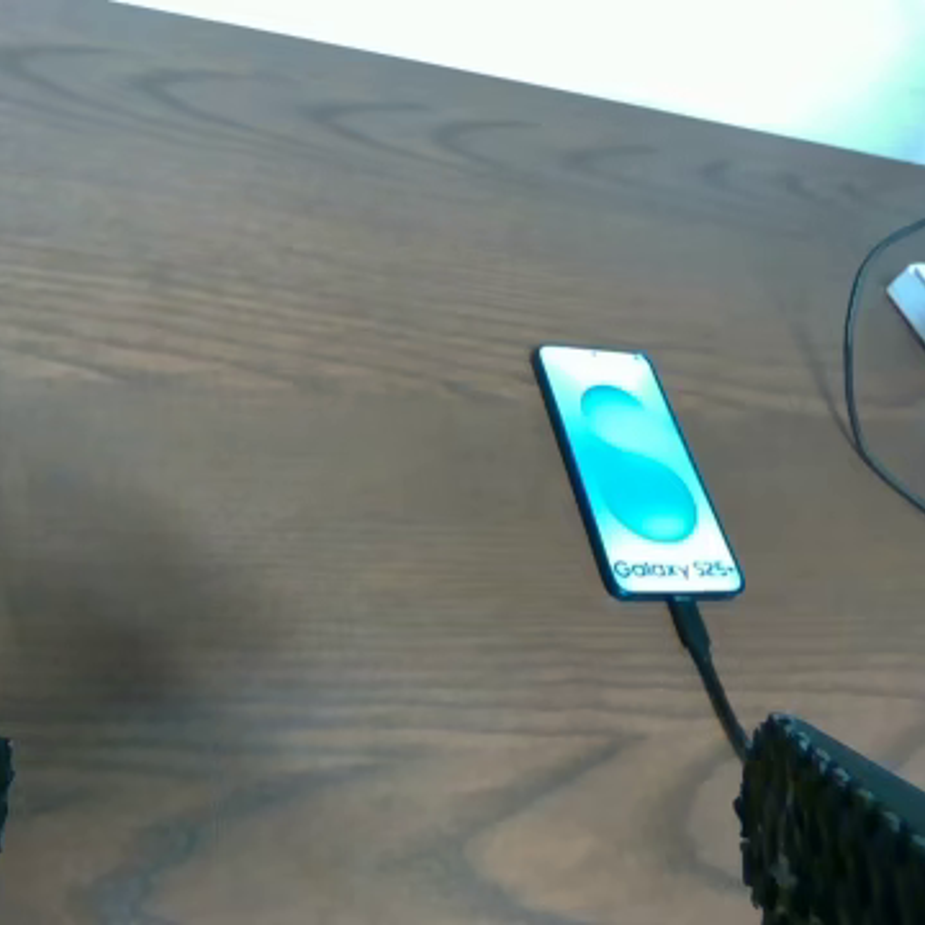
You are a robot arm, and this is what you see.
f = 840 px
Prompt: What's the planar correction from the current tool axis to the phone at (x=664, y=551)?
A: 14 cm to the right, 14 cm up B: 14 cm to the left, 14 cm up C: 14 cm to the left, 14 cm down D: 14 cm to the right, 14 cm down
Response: D

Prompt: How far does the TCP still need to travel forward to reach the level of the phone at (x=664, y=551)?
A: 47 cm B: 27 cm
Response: B

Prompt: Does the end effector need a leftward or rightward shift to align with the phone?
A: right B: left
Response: A

